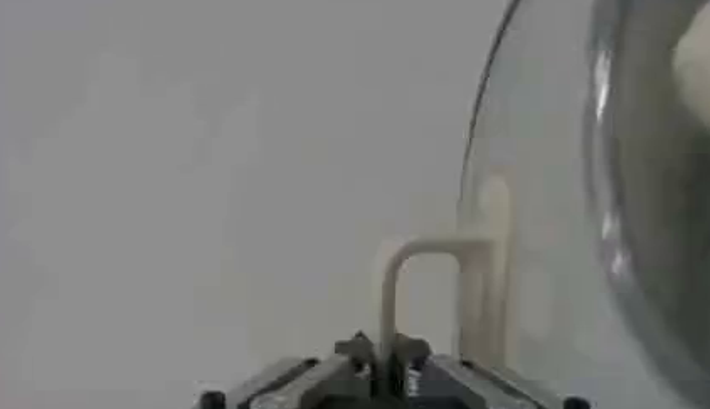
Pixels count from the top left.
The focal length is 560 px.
which one closer to camera, the surface at (227, 189) or the surface at (682, 192)?
The surface at (682, 192).

What is the depth value of the surface at (379, 132)?
45.3 cm.

Along the viewing direction, how far away is the surface at (120, 58)?
45.0 cm.

